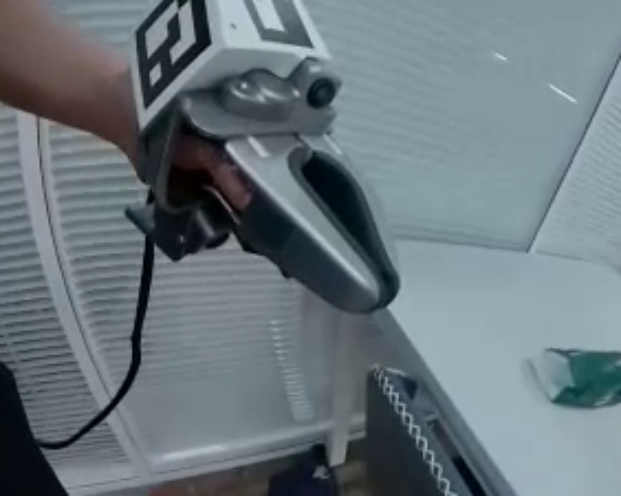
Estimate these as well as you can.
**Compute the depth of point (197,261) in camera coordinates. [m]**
0.677 m

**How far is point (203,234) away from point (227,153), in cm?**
5.8 cm

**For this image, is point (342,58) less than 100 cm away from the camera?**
yes

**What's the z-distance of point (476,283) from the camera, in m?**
0.579 m

